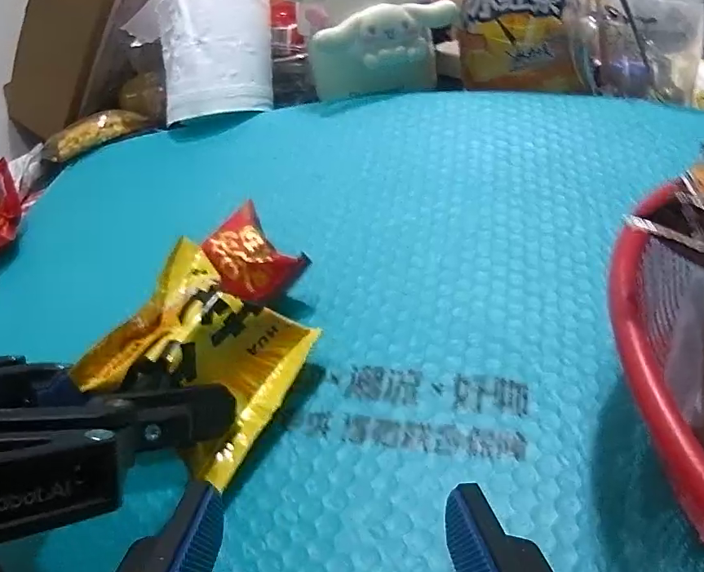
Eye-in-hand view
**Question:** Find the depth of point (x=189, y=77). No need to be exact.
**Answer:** 35 centimetres, roughly.

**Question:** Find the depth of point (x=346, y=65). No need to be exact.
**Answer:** 33 centimetres, roughly.

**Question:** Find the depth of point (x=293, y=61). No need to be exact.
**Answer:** 39 centimetres, roughly.

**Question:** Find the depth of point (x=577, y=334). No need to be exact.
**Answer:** 19 centimetres, roughly.

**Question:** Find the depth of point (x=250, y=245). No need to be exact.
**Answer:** 22 centimetres, roughly.

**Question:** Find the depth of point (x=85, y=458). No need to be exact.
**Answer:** 9 centimetres, roughly.

